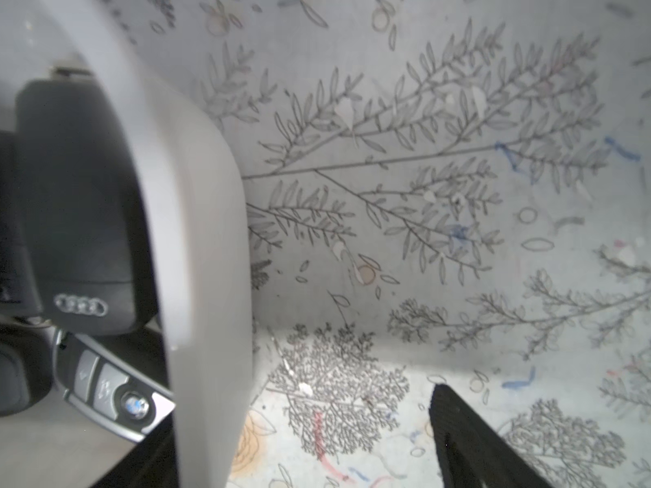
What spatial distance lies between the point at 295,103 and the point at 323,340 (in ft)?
0.287

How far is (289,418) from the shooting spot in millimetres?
124

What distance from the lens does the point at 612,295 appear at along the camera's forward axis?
0.105 m

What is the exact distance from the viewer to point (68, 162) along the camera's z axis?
0.230ft

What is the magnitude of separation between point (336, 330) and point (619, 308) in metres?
0.109

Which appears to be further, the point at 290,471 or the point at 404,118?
the point at 290,471

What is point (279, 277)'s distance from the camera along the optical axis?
11.2cm

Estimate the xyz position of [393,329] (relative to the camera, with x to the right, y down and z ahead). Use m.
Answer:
(0.028, 0.033, 0.113)

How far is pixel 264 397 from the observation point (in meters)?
0.123

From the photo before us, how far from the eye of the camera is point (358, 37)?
9.4 centimetres

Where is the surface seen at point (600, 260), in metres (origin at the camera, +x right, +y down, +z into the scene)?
(0.102, 0.006, 0.103)

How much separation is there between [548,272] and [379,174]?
0.073 meters

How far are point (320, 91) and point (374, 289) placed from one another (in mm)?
72

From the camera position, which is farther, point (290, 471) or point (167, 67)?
point (290, 471)

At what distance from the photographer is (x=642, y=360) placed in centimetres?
10.9

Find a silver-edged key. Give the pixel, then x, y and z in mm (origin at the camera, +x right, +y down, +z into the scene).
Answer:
(116, 392), at (-79, 52, 102)

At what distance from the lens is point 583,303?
0.349ft

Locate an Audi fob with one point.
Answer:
(83, 212)
